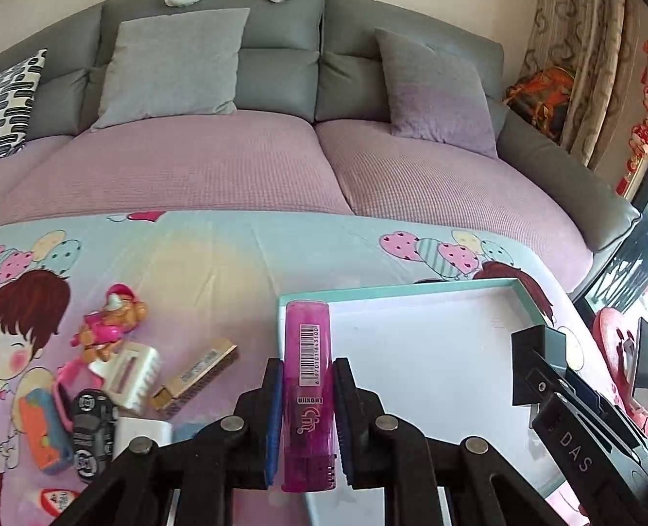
- the depth at point (545, 294)?
- Depth: 35.2 centimeters.
- Of point (260, 71) and point (451, 283), which one is farther from the camera?
- Point (260, 71) sits farther back.
- How far into the scene is point (109, 454), counting from the camera?
- 13.0 centimeters or so.
- What's the camera's distance to point (425, 356)?
- 25.4 centimeters or so.
